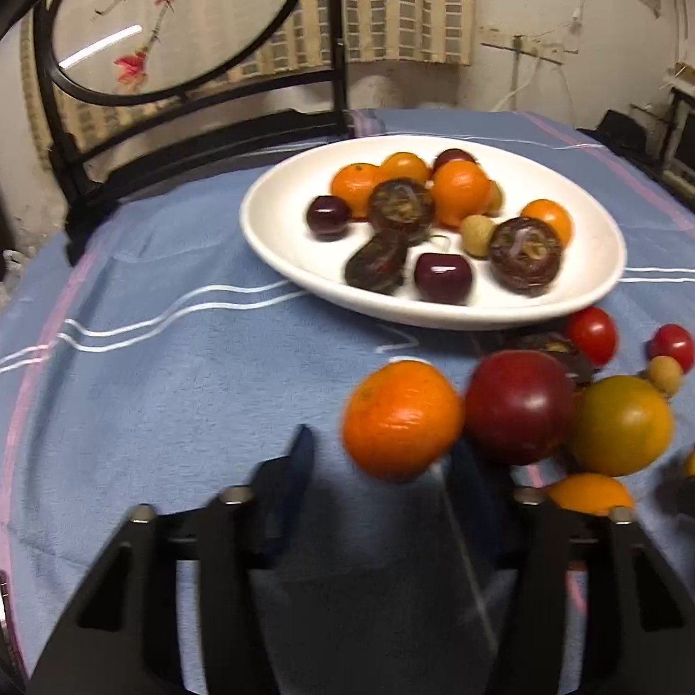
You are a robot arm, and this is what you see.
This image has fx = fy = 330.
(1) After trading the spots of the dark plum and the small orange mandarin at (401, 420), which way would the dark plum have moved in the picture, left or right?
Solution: Left.
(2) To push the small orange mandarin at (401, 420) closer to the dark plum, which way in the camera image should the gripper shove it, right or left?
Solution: Right.
